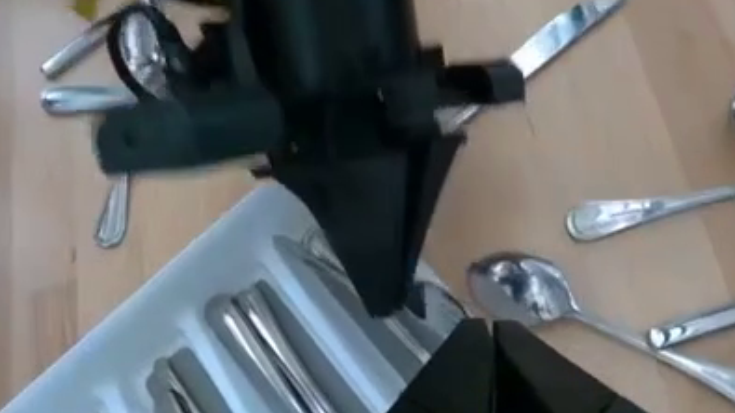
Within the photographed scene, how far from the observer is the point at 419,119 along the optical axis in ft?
0.76

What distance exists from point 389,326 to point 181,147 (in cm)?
18.4

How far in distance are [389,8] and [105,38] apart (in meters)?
0.33

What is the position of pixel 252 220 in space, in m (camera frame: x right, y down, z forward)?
(-0.062, 0.008, 0.340)

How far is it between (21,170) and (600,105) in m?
0.39

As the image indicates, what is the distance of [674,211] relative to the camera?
31.7cm

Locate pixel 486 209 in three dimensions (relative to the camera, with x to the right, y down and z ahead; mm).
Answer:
(69, 2, 348)

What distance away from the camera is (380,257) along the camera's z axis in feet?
0.78

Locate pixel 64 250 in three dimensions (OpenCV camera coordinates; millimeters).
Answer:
(-197, 30, 417)

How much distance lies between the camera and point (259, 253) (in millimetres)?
353

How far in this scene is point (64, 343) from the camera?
0.39m

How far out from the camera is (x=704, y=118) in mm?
332

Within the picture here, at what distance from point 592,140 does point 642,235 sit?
0.06 metres

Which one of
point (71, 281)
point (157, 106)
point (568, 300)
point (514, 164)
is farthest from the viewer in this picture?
point (71, 281)

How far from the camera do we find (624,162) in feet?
1.10

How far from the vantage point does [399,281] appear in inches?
9.62

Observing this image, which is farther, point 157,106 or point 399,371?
point 399,371

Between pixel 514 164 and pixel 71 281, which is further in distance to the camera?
pixel 71 281

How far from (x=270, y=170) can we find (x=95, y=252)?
0.23 meters

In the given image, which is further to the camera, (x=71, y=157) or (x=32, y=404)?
(x=71, y=157)

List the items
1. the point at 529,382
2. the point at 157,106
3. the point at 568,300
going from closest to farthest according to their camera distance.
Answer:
the point at 529,382 < the point at 157,106 < the point at 568,300

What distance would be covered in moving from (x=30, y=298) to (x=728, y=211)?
0.43m

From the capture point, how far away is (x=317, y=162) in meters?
0.22
